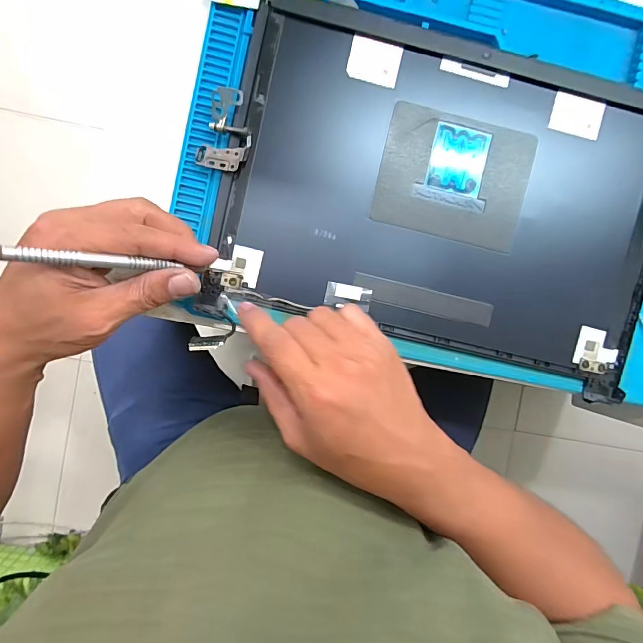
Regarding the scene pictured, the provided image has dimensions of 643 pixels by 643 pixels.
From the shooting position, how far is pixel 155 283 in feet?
0.791

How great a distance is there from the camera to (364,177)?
31.8 cm

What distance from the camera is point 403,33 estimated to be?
12.50 inches

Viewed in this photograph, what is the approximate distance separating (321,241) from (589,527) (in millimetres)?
1331

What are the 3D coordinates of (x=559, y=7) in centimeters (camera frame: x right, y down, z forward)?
(19.5, -26.1, 34.2)

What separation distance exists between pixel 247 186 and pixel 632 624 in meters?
0.422

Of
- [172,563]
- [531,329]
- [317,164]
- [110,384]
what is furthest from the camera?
[110,384]

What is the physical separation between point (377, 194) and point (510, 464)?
3.645 feet

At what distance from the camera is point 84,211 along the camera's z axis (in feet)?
0.774

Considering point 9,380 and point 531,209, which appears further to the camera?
point 531,209

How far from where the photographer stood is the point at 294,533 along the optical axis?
0.775 feet

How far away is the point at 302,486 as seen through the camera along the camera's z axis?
0.268 m

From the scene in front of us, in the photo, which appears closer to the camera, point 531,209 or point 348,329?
point 348,329

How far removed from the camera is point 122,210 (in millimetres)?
244

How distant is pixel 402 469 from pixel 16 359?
0.824ft

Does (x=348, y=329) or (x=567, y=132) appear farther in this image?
(x=567, y=132)

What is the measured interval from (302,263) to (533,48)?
0.270 meters

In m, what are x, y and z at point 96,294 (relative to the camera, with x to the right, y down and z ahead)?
(-0.139, -0.017, 0.231)

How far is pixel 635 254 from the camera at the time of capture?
13.89 inches

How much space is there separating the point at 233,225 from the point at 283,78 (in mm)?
120

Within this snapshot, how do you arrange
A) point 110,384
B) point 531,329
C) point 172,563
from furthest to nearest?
point 110,384 → point 531,329 → point 172,563

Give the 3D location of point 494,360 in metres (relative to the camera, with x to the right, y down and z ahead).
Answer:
(0.144, 0.033, 0.341)

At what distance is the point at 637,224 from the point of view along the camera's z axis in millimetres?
354
